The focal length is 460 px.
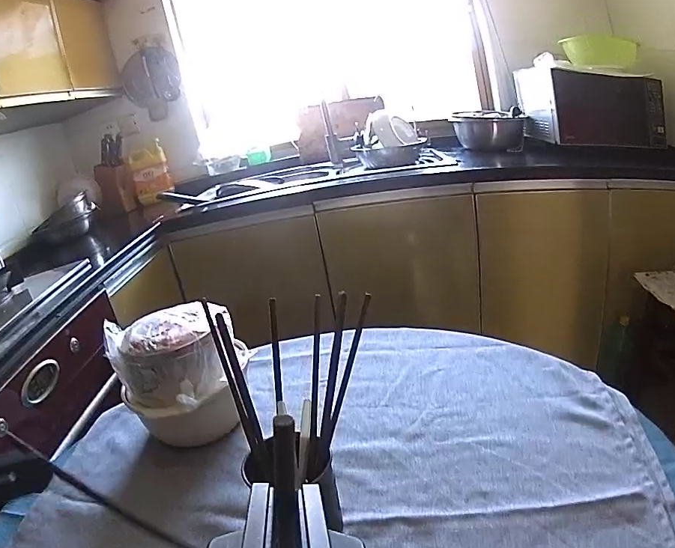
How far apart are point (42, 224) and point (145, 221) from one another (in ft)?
1.310

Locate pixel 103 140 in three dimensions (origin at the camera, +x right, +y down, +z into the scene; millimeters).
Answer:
(-864, -557, 1559)

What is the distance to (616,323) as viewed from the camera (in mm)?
1254

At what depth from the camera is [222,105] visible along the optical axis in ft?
5.659

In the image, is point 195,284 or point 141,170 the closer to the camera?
point 195,284

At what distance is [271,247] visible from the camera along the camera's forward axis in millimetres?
1248

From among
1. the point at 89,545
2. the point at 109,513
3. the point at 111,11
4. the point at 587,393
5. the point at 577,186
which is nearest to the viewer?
the point at 89,545

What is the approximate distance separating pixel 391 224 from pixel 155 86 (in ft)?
3.609

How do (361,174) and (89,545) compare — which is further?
(361,174)

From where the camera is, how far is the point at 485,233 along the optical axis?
121.2 centimetres

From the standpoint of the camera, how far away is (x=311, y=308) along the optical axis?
1308 mm

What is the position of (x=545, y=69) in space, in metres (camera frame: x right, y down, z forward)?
(0.647, -0.662, 1.227)

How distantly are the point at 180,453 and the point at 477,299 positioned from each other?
3.176ft

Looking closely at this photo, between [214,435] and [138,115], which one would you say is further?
[138,115]

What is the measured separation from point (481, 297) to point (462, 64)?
1.004 meters

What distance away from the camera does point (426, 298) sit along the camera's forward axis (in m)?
1.285

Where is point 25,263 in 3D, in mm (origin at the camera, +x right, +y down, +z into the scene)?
(-951, -81, 1196)

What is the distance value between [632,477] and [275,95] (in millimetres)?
1700

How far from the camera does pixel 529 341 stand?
4.335 ft

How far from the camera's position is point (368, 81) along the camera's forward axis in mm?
1698

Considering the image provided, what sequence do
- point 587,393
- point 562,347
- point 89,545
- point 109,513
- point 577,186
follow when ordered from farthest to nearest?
point 562,347 → point 577,186 → point 587,393 → point 109,513 → point 89,545

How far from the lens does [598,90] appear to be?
1.200 m

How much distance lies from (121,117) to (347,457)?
5.454ft
